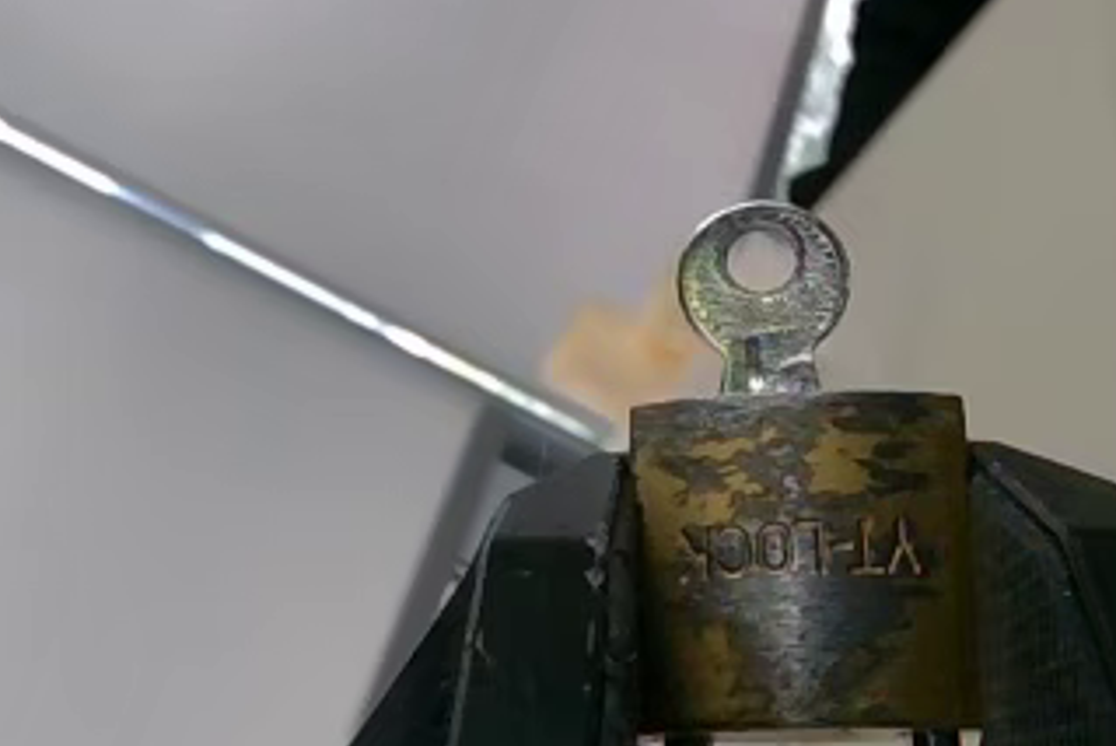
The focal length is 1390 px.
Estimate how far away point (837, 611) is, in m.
0.09
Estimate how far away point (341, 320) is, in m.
0.99
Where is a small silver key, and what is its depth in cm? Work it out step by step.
Pixel: (757, 299)
Edge pixels: (680, 297), (848, 297)
Apparent size = 848 - 680 = 168 px
Physical size ≈ 1.3 cm
Distance from the camera = focal length * physical size / apparent size = 1390 * 1.3 / 168 = 10.8 cm
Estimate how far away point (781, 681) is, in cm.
9.0
